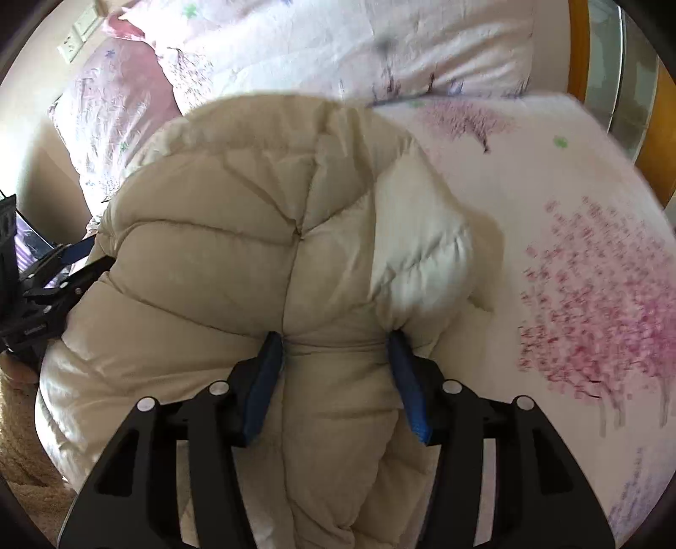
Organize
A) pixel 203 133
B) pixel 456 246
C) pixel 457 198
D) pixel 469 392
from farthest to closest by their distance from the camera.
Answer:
pixel 457 198 > pixel 203 133 > pixel 456 246 > pixel 469 392

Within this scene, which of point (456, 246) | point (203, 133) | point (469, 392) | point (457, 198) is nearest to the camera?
point (469, 392)

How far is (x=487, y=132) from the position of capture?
0.211 m

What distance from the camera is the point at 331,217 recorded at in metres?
0.118

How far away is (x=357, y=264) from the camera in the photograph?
110 millimetres

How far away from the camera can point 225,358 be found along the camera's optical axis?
104 mm

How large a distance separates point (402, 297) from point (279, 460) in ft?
0.289

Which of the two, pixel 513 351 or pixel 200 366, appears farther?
pixel 513 351

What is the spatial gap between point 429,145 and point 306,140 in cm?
16.1

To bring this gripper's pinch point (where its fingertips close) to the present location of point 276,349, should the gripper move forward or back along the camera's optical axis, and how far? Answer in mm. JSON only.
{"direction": "back", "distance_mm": 23}

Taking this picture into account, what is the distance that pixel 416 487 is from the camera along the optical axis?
0.087 meters

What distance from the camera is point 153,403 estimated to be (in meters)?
0.060

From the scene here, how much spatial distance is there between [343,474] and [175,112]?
20.37 inches

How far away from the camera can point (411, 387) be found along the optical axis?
82 millimetres

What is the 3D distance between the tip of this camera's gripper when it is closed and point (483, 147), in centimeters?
22.8

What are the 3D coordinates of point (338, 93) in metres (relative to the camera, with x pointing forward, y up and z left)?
(0.252, 0.217, -0.001)

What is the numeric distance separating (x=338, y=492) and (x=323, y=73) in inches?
13.86

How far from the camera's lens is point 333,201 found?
4.55 inches

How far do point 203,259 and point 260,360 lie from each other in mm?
51

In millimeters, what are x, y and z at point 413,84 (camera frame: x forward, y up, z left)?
(242, 233, -92)

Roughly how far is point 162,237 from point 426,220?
0.120 meters

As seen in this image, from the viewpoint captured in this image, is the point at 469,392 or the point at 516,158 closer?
the point at 469,392

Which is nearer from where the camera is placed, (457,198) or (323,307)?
(323,307)

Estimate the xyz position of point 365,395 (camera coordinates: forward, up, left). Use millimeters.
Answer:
(103, -51, -12)

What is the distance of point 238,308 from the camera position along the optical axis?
0.358ft

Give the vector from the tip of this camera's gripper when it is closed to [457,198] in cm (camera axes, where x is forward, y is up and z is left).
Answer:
(5.1, 9.7, -9.2)

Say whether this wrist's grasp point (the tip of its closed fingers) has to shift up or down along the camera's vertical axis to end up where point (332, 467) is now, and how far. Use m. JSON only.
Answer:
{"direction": "down", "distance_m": 0.044}
